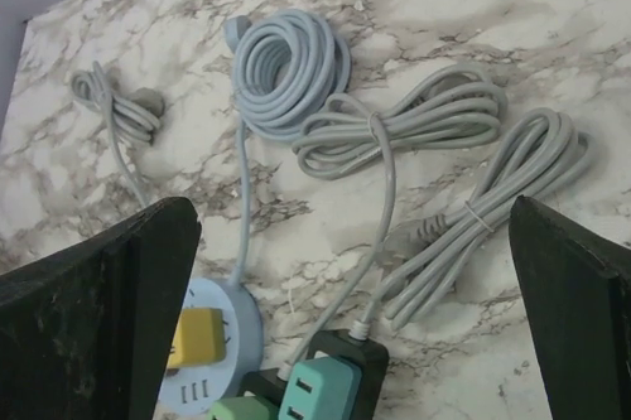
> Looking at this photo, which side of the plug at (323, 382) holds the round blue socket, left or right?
left
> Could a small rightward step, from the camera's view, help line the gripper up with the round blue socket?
no
